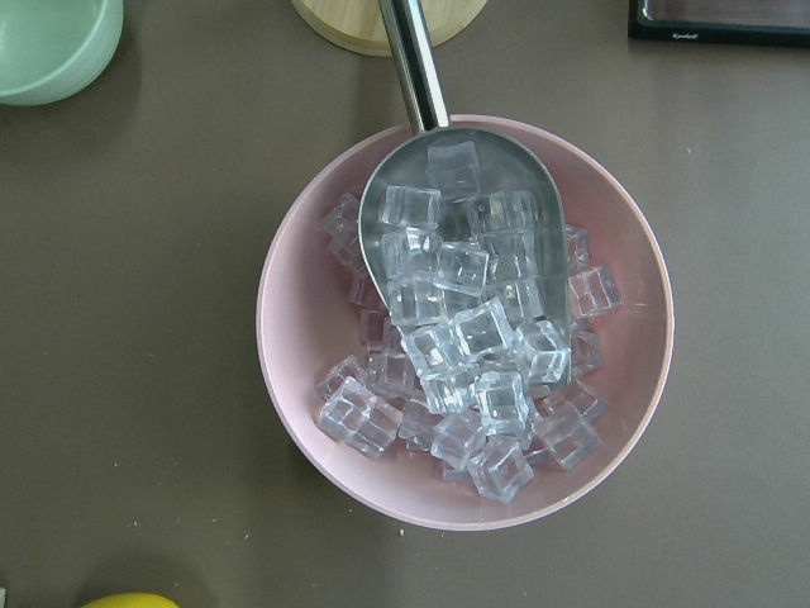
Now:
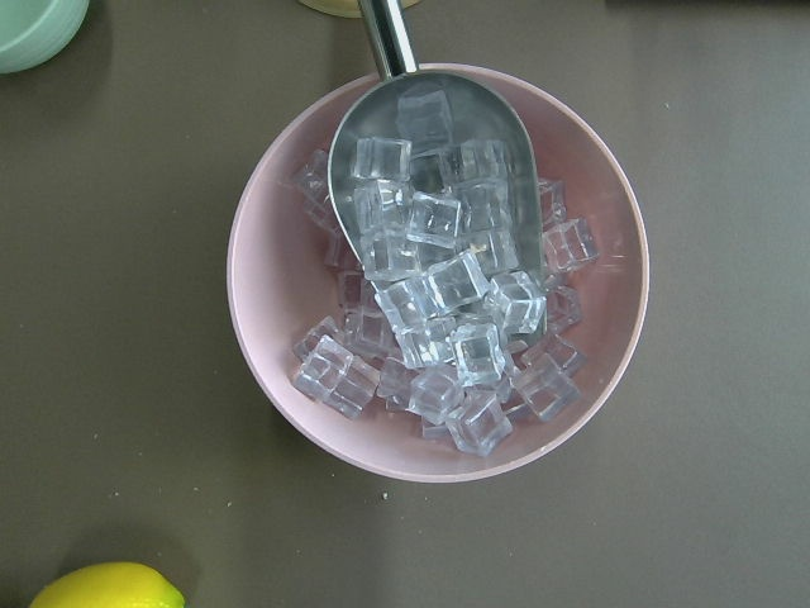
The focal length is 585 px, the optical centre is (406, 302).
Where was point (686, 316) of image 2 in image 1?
[705, 360]
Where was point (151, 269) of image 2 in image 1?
[175, 300]
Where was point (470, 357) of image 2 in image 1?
[494, 405]
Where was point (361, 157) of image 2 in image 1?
[390, 203]
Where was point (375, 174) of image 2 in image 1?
[404, 222]
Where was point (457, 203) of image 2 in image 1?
[485, 254]
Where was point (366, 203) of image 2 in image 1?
[394, 249]
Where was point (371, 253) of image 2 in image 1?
[398, 299]
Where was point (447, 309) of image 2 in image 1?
[472, 356]
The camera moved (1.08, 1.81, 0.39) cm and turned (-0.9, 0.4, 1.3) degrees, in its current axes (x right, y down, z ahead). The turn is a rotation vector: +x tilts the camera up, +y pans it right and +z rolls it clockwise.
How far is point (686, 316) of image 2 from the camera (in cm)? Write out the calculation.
Match in image 1: (705, 360)
Lens distortion: small
Without the rotation = (705, 360) rotated by (0.9, -0.4, -1.3) degrees = (701, 344)
Shift in y = 344 - 316 = 28 px
Pixels from centre = 344 - 302 = 42 px
Depth = (focal length * move down - pixels from centre * move ahead) / shift = (585 * 1.81 - 42 * 0.39) / 28 = (1058.85 - 16.38) / 28 = 1042.47 / 28 = 37.2 cm
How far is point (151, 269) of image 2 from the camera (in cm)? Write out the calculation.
Match in image 1: (175, 300)
Lens distortion: small
Without the rotation = (175, 300) rotated by (0.9, -0.4, -1.3) degrees = (170, 296)
Shift in y = 296 - 269 = 27 px
Pixels from centre = 296 - 302 = -6 px
Depth = (focal length * move down - pixels from centre * move ahead) / shift = (585 * 1.81 - (-6) * 0.39) / 27 = (1058.85 - (-2.34)) / 27 = 1061.19 / 27 = 39.3 cm
